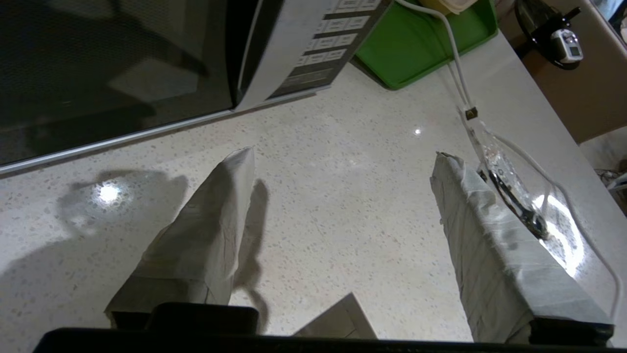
1. Give the pixel coordinates of the green tray.
(x=416, y=44)
